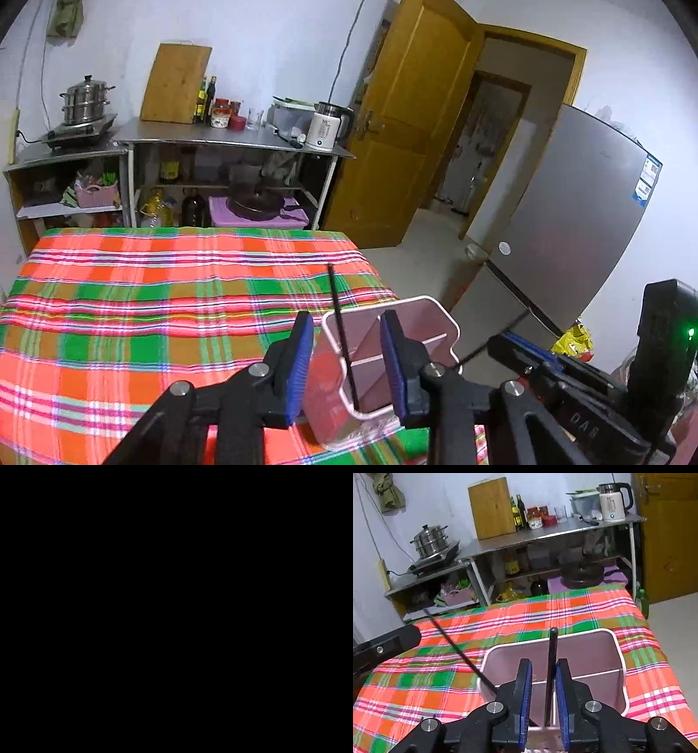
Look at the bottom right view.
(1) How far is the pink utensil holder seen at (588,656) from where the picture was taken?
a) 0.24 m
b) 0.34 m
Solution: a
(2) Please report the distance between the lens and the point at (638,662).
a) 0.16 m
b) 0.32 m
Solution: b
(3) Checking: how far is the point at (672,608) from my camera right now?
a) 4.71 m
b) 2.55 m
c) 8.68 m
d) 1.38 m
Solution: d
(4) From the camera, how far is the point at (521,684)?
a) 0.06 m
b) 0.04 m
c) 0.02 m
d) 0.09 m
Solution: d
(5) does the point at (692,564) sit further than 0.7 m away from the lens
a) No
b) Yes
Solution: b
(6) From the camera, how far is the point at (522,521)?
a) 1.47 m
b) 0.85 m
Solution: a
